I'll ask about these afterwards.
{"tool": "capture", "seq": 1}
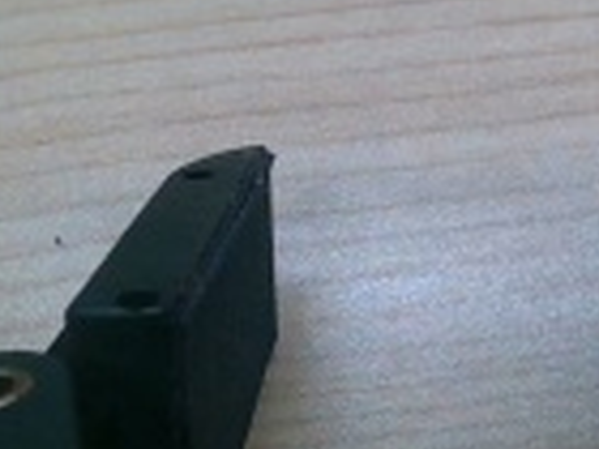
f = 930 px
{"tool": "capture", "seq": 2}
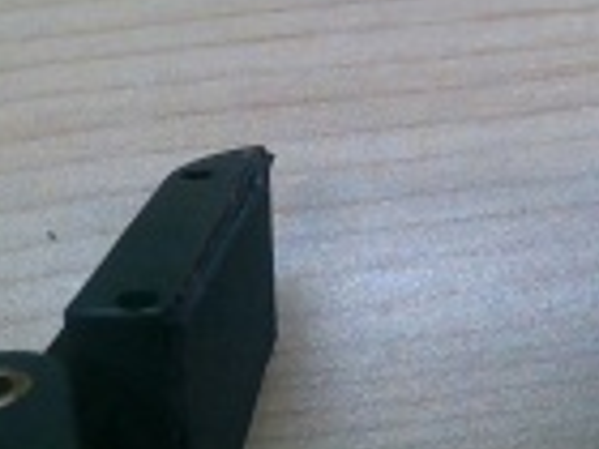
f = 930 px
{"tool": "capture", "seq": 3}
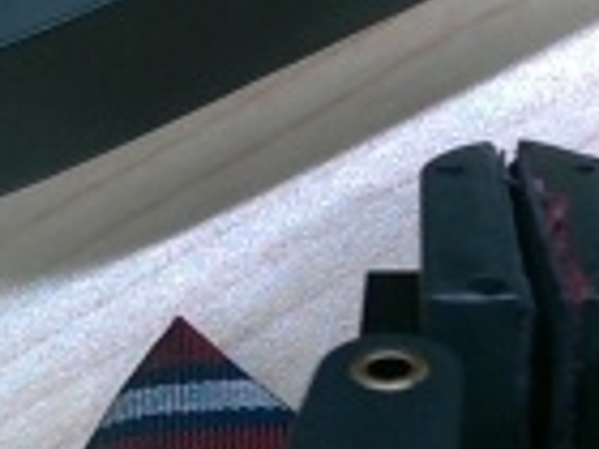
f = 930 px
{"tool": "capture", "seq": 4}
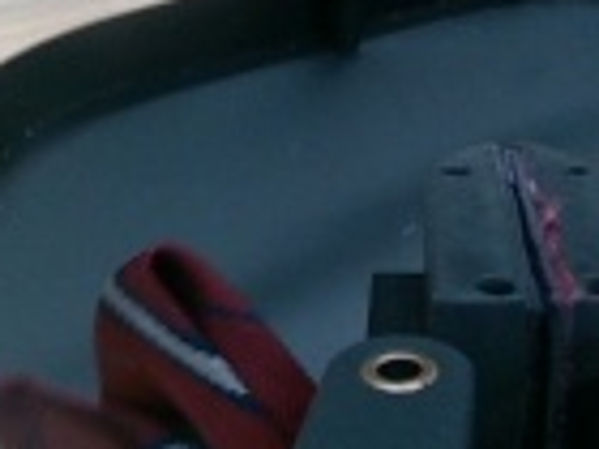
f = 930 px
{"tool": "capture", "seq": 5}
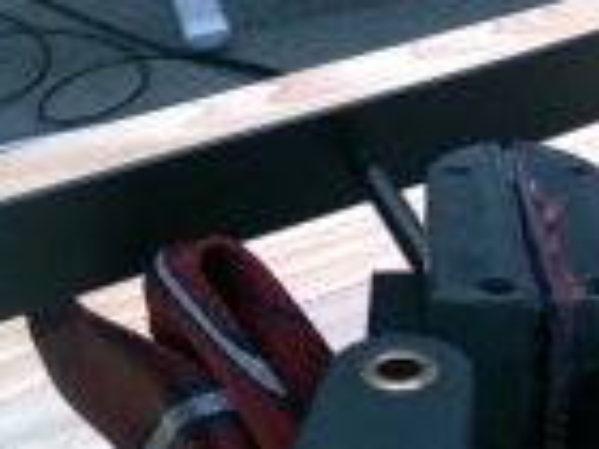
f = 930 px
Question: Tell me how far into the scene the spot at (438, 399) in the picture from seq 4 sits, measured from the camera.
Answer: Estimated at 6.8 cm.

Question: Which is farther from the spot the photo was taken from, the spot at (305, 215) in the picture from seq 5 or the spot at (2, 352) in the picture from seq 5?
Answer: The farther one is the spot at (2, 352) in the picture from seq 5.

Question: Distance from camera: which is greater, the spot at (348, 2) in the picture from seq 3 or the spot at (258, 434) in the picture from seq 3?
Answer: That's the spot at (348, 2) in the picture from seq 3.

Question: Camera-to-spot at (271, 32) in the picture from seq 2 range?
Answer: Approximately 13.1 cm.

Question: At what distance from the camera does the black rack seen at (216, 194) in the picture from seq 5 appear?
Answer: About 13.8 cm.

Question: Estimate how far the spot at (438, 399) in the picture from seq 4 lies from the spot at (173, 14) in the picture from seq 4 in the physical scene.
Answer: Straight line: 25.5 cm.

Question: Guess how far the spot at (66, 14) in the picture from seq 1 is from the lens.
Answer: Looks like 13.6 cm.

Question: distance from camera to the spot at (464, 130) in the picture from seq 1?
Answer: The camera is 12.0 cm from the spot at (464, 130) in the picture from seq 1.

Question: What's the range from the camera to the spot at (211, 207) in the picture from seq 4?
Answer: Its depth is about 28.6 cm.

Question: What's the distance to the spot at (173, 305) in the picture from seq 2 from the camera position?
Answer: Roughly 6.9 cm.

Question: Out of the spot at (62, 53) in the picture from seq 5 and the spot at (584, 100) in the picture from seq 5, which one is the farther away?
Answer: The more distant is the spot at (62, 53) in the picture from seq 5.

